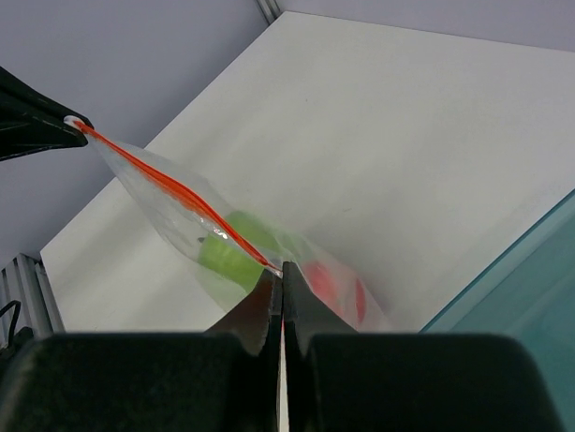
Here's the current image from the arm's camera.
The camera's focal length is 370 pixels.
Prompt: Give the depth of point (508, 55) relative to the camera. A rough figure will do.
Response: Around 46 cm

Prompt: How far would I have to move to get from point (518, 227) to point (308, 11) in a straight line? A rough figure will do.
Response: Around 60 cm

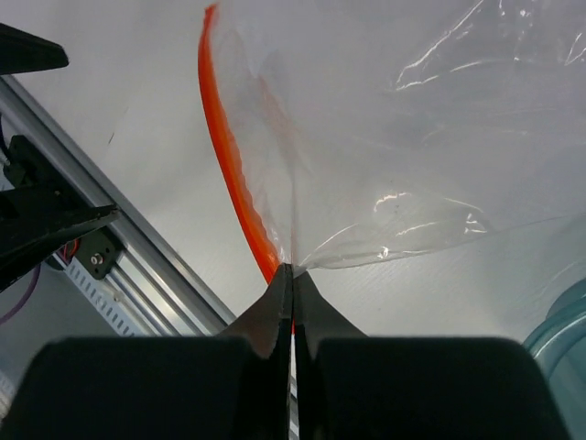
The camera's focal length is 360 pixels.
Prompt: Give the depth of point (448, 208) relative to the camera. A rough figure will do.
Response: Around 26 cm

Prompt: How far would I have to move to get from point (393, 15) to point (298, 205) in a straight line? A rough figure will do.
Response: Around 16 cm

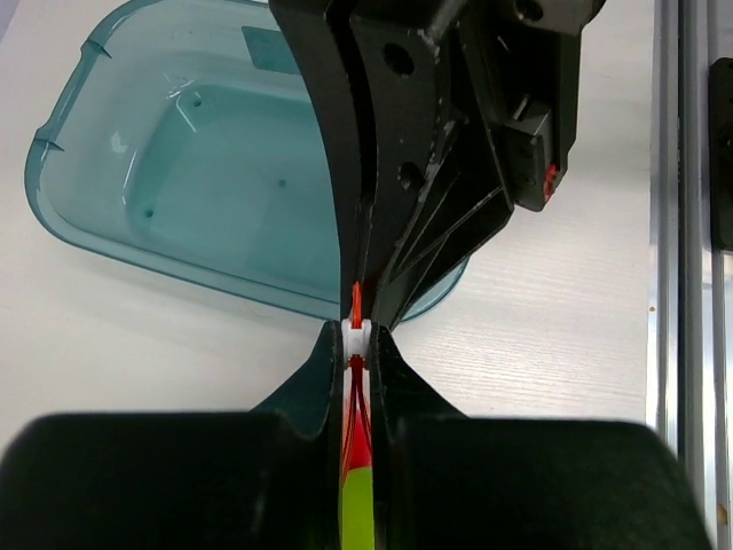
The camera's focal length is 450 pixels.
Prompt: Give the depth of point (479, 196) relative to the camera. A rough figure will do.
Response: Around 15 cm

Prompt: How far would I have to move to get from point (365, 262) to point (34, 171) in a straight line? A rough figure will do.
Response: Around 35 cm

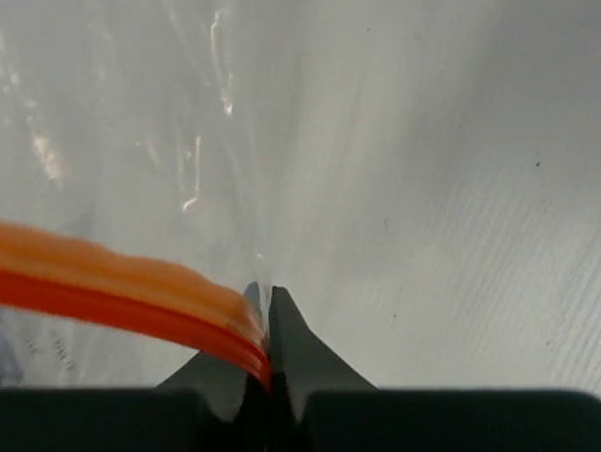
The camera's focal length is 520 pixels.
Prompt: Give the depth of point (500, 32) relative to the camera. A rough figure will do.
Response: Around 21 cm

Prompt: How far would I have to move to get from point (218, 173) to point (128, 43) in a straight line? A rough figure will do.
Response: Around 11 cm

